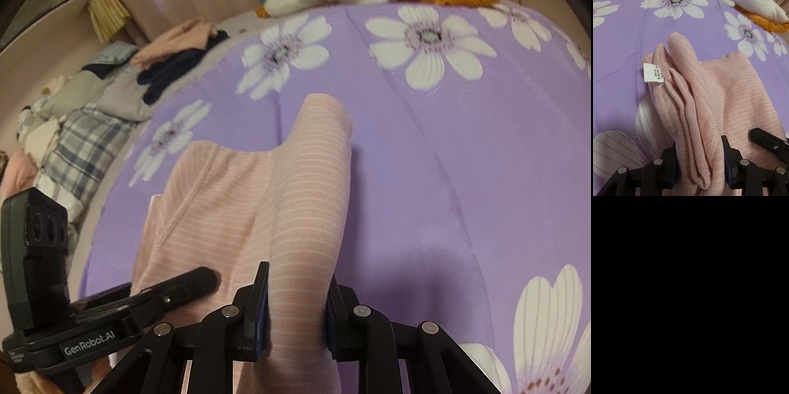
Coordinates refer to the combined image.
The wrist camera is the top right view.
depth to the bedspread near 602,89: 5 inches
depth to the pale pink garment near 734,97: 6 inches
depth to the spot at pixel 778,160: 4 inches
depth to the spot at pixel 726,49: 12 inches
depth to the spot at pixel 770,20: 18 inches
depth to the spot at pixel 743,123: 6 inches
